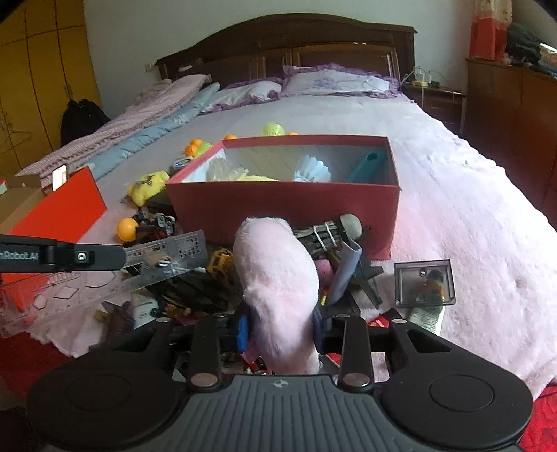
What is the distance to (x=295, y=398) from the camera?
5.0 cm

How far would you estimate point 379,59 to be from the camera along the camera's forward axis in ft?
4.512

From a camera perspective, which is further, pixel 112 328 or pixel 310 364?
pixel 112 328

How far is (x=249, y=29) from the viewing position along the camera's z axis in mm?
1459

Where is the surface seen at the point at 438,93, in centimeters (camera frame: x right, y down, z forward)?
(101.7, -97.2, 123.9)

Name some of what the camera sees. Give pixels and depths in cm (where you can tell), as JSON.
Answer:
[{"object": "pink plush", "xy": [279, 278], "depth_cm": 11.4}, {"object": "clear ruler", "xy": [167, 259]}]

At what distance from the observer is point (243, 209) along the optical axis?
0.289 m

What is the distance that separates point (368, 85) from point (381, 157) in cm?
134.3

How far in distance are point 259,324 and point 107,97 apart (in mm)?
3025

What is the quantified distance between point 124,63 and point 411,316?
285.9 cm

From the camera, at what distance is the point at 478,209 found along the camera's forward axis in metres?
0.327

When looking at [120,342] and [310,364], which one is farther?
[310,364]

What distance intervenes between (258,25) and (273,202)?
1.974m

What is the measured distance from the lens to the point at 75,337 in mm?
229

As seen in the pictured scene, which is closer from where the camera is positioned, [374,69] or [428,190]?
[428,190]

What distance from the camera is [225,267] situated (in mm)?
232

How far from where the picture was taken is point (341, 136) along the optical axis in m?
0.359

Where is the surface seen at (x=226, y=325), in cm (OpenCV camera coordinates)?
(-2.1, 3.1, 9.4)
